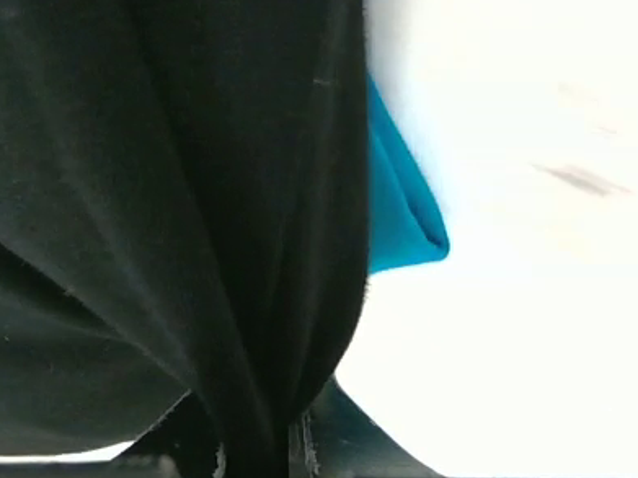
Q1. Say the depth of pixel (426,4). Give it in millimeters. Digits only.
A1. 135

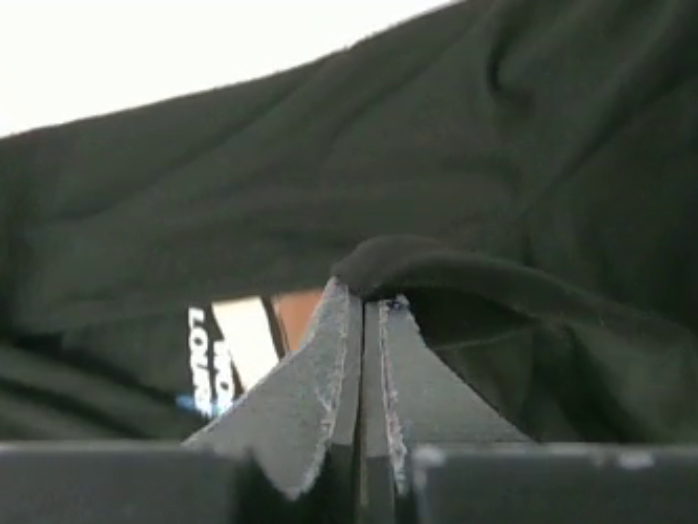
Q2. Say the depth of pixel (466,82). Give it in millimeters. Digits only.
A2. 310

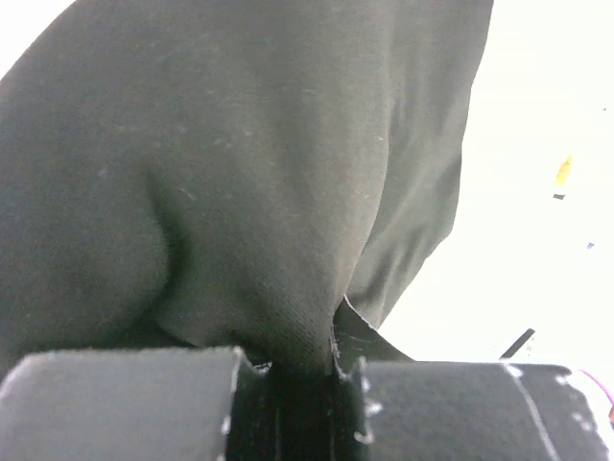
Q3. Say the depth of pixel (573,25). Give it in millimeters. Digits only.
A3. 298

